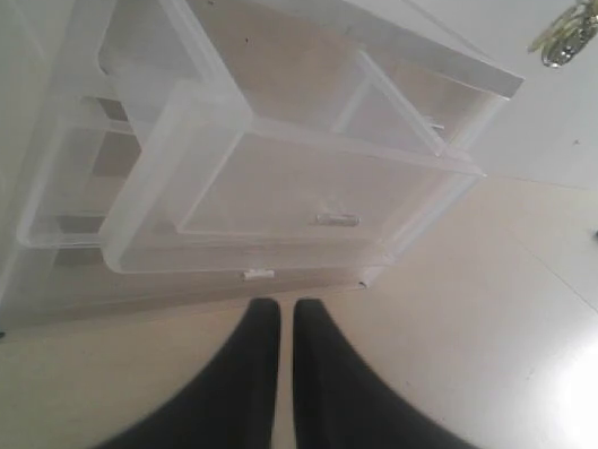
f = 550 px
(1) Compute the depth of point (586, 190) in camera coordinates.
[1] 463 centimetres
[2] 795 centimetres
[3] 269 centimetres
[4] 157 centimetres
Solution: 4
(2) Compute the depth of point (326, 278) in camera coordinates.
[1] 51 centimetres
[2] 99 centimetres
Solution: 1
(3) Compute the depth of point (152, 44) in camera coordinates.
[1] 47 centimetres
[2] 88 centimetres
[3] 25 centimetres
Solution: 3
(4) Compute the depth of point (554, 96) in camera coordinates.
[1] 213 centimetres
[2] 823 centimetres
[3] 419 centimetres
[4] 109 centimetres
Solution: 4
